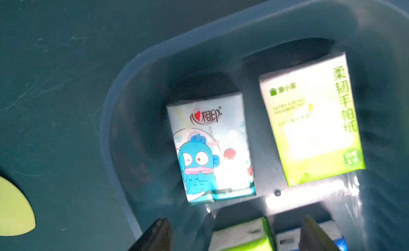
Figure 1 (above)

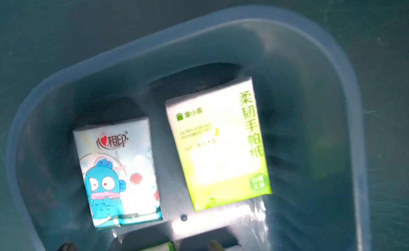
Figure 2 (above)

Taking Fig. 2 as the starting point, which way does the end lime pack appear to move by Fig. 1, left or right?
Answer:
Right.
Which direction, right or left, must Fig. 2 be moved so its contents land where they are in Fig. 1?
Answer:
Right.
